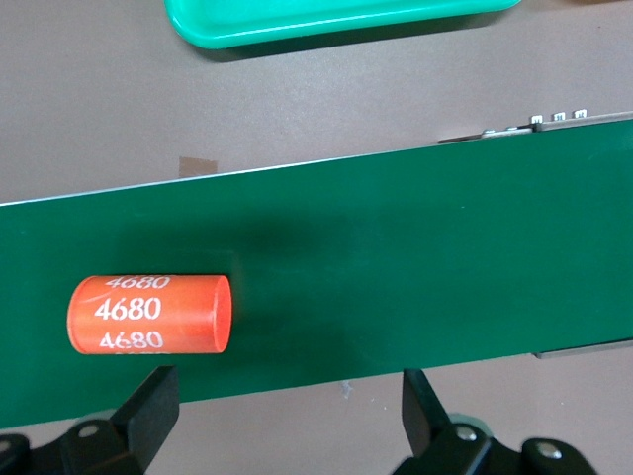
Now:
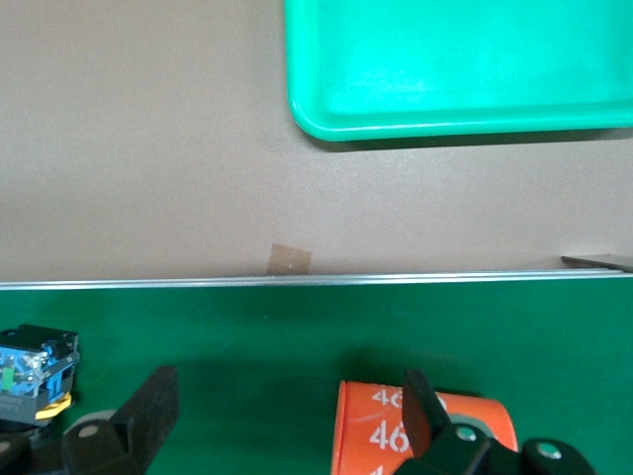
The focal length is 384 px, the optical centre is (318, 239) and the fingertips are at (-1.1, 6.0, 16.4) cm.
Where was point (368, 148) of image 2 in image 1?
[255, 56]
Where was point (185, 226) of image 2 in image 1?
[93, 148]
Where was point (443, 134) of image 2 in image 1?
[318, 32]
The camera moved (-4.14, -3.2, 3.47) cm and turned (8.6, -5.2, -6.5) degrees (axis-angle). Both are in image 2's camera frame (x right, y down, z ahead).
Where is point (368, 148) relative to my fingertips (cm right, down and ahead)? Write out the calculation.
Same point in image 1: (255, 56)
Lens distortion: small
Without the rotation = (255, 56) rotated by (-8.6, 5.2, 6.5) degrees = (309, 120)
Disparity in x = 309 - 368 = -59 px
Pixels from centre = 309 - 318 = -9 px
Depth = (focal length * move right - pixels from centre * move ahead) / disparity = (384 * (-4.14) - (-9) * 3.47) / (-59) = (-1589.76 - (-31.23)) / (-59) = -1558.53 / (-59) = 26.4 cm
Right of the camera = (x - centre x) * depth / focal length = (368 - 318) * 26.4 / 384 = 3.4 cm
Down from the camera = (y - centre y) * depth / focal length = (148 - 239) * 26.4 / 384 = -6.3 cm
Offset = (right, down, depth) - fingertips = (3.4, -6.3, 26.4) - (-1.1, 6.0, 16.4) = (4.5, -12.3, 10.0) cm
Between the fingers? no
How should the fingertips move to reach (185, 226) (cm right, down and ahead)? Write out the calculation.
Same point in image 1: (93, 148)
Lens distortion: small
Without the rotation = (93, 148) rotated by (-8.6, 5.2, 6.5) degrees = (150, 189)
Disparity in y = 189 - 226 = -37 px
Pixels from centre = 189 - 239 = -50 px
Depth = (focal length * move down - pixels from centre * move ahead) / disparity = (384 * (-3.2) - (-50) * 3.47) / (-37) = (-1228.8 - (-173.5)) / (-37) = -1055.3 / (-37) = 28.5 cm
Right of the camera = (x - centre x) * depth / focal length = (185 - 318) * 28.5 / 384 = -9.9 cm
Down from the camera = (y - centre y) * depth / focal length = (226 - 239) * 28.5 / 384 = -1.0 cm
Offset = (right, down, depth) - fingertips = (-9.9, -1.0, 28.5) - (-1.1, 6.0, 16.4) = (-8.8, -7.0, 12.1) cm
Between the fingers? no
